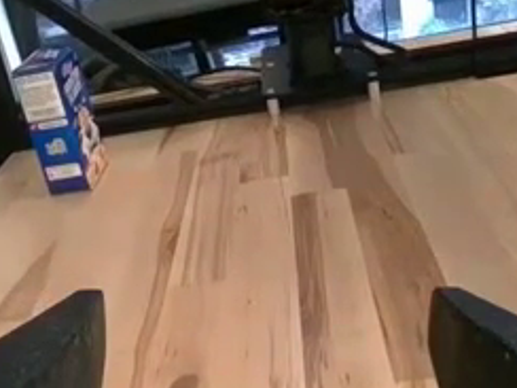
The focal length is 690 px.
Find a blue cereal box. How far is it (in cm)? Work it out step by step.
Location: (49, 77)
Opposite edges: (38, 50), (84, 188)
Span in the image = sqrt((84 - 38)^2 + (188 - 50)^2) = 145 px
Physical span: about 13.2 cm
Distance from the camera = focal length * physical span / span in the image = 690 * 13.2 / 145 = 62.8 cm
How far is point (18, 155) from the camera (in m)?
0.787
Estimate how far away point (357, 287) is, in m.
0.423
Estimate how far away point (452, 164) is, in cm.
54.8
